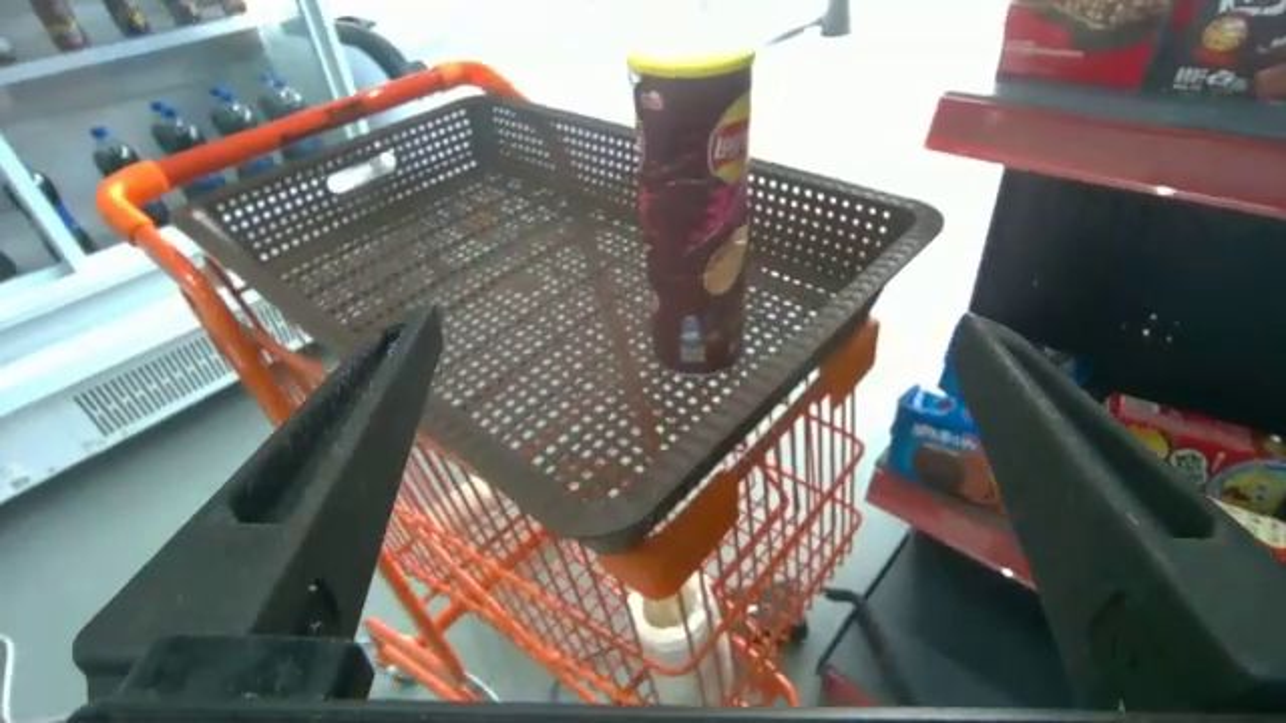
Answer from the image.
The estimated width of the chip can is 6.5 cm.
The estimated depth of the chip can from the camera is 38.1 cm.
